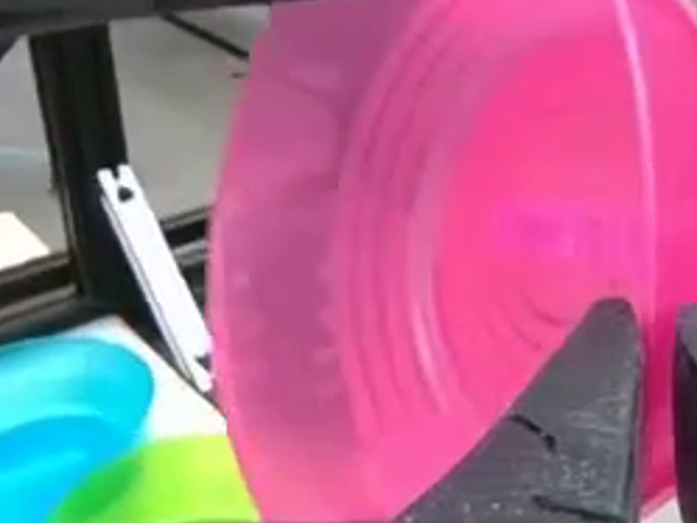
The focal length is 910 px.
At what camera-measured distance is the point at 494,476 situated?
0.216ft

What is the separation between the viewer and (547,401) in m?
0.08

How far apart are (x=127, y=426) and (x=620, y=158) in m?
0.44

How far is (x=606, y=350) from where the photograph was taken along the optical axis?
0.288ft

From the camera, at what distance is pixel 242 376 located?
0.20 meters

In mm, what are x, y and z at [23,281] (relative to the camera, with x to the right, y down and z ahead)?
(-217, 11, 703)

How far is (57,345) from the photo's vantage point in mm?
597

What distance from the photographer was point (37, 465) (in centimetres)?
54.5

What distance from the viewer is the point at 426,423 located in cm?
19.0

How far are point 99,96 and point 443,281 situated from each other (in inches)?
18.58

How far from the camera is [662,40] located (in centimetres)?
11.2

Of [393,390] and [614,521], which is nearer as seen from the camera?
[614,521]

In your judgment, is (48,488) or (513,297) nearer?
(513,297)

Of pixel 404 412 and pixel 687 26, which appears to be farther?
pixel 404 412

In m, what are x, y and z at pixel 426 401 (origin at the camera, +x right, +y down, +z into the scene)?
(0.017, 0.029, 0.191)

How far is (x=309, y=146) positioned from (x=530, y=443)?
0.455ft

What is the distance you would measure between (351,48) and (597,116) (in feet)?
0.18

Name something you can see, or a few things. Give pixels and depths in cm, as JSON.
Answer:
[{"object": "magenta bowl", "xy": [505, 180], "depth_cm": 18.2}]
